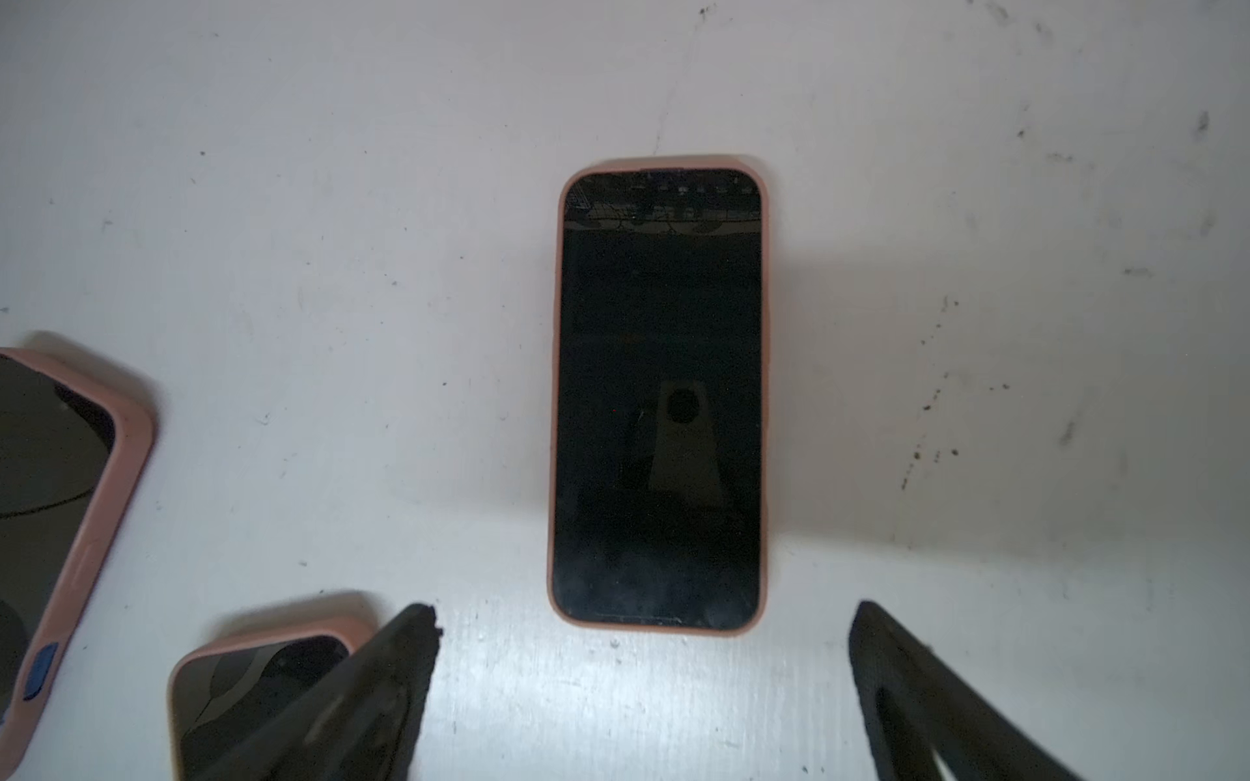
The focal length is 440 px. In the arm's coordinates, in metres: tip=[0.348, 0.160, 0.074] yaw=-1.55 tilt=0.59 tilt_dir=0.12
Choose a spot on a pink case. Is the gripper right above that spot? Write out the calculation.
Pink case: pixel (656, 627)
Spot straight below the gripper: (646, 561)
Error right in the image: about 0.003 m
Error up in the image: about -0.020 m
Image right, in the arm's axes = (cos(yaw), sin(yaw)) = (cos(-1.55), sin(-1.55)) = (0.021, -1.000)
Image up, in the arm's axes = (-sin(yaw), cos(yaw)) = (1.000, 0.021)
Move = error right * image right + error up * image up = 0.003 * (0.021, -1.000) + (-0.020) * (1.000, 0.021) = (-0.020, -0.003) m
New position = tip + move = (0.348, 0.160) + (-0.020, -0.003) = (0.328, 0.157) m
Length of the move = sqrt((-0.020)^2 + (-0.003)^2) = 0.02022 m
Lined up (within 0.02 m)? 0.02022 >= 0.02, so no
